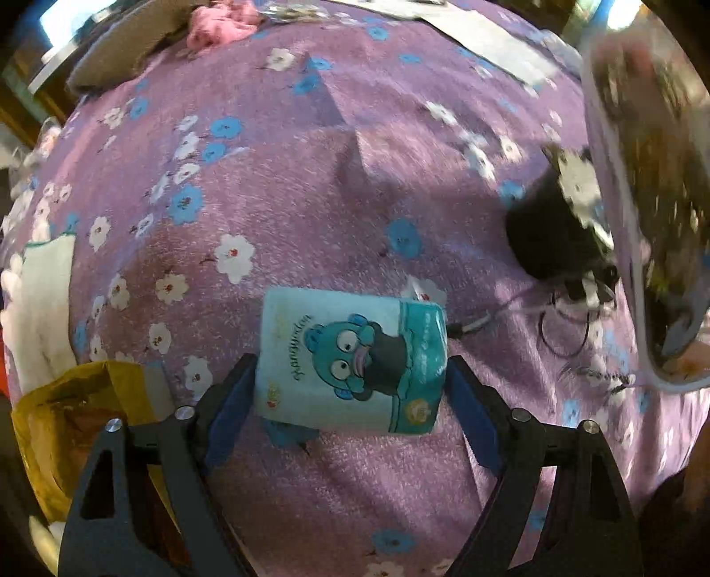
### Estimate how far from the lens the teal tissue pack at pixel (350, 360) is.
Approximately 3.8 inches.

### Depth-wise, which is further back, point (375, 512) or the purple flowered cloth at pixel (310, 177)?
The purple flowered cloth at pixel (310, 177).

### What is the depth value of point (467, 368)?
Approximately 3.8 inches.

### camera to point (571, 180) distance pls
Approximately 3.0 inches.

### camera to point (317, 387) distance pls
Approximately 3.7 inches.

